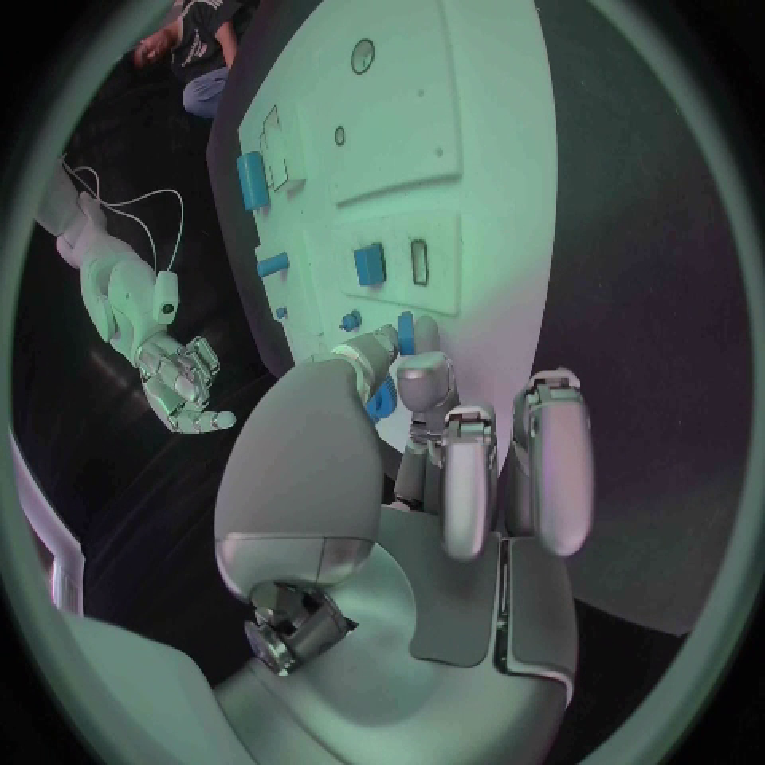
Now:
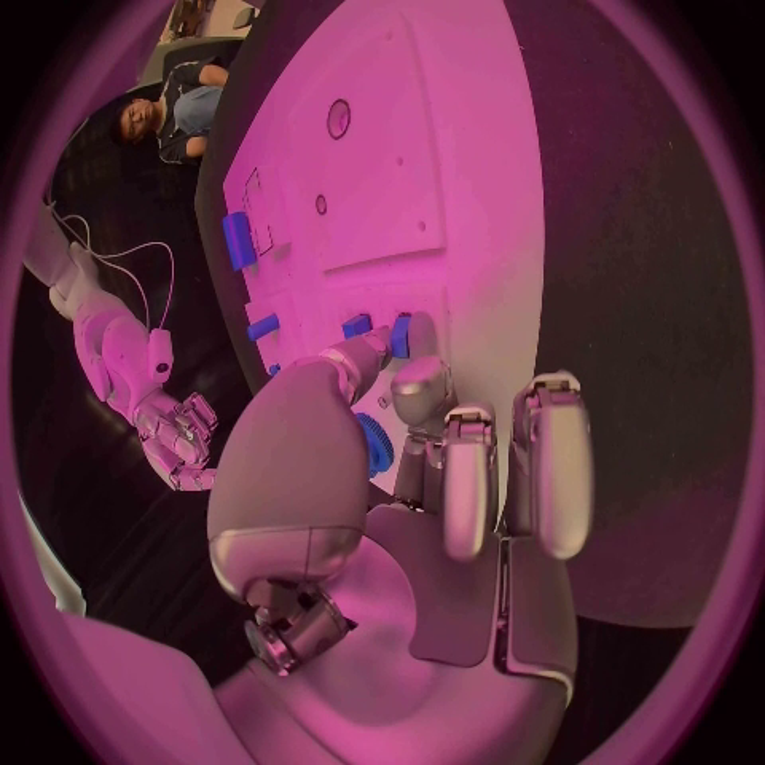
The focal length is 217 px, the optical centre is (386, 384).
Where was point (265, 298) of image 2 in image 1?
[275, 237]
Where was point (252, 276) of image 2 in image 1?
[263, 219]
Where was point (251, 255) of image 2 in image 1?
[263, 194]
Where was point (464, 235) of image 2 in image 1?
[481, 164]
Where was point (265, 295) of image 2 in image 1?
[275, 234]
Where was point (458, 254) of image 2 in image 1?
[474, 182]
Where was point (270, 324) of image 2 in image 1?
[279, 262]
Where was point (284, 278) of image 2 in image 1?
[296, 214]
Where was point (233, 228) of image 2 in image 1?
[247, 168]
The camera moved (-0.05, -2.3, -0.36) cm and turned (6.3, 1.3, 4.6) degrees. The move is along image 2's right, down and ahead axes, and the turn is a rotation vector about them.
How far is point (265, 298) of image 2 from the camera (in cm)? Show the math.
Match in image 1: (275, 237)
Lens distortion: too large to triangulate
Estimated depth ≈ 24.7 cm
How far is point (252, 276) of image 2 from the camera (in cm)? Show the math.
Match in image 1: (263, 219)
Lens distortion: too large to triangulate
Estimated depth ≈ 26.1 cm
